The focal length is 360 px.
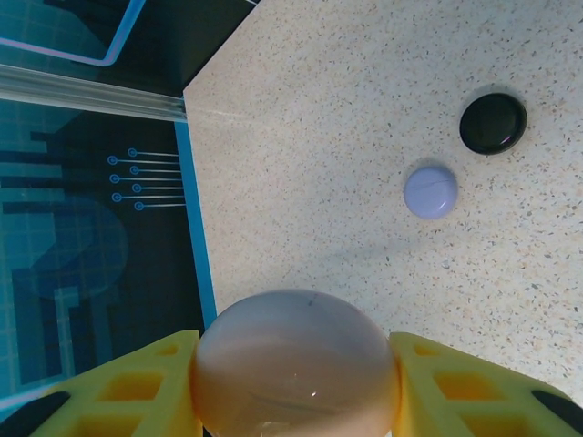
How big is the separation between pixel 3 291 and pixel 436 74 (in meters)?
0.66

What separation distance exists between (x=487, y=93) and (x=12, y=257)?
26.66 inches

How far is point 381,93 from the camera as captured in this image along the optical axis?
1.240ft

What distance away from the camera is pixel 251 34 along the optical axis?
54.3 centimetres

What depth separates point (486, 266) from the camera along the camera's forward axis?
0.31 meters

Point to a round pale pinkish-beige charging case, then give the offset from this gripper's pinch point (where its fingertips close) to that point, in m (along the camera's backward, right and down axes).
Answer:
(296,365), offset (0.016, -0.001, -0.004)

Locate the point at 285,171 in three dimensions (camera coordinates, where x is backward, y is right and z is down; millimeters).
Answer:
(-499, -10, -71)

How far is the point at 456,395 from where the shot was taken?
0.06 meters

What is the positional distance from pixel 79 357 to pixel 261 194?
405 mm

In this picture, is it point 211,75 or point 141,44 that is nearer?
point 141,44

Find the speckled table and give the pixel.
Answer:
(319, 137)

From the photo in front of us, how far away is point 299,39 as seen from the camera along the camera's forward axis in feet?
1.53

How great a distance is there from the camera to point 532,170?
279mm

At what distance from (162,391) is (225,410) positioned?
0.02 m

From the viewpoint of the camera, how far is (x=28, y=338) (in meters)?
0.55

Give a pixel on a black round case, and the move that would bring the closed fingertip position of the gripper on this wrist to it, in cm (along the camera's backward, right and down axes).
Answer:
(492,123), offset (-19.0, 15.8, -11.4)

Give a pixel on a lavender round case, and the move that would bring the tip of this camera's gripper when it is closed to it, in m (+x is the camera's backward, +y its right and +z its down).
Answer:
(430, 190), offset (-0.231, 0.124, -0.063)

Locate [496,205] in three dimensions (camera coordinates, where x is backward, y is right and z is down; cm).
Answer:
(-30.0, 17.2, -1.4)

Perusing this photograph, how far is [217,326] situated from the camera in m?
0.09

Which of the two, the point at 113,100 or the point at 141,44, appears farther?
the point at 113,100

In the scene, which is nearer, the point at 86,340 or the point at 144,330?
the point at 86,340
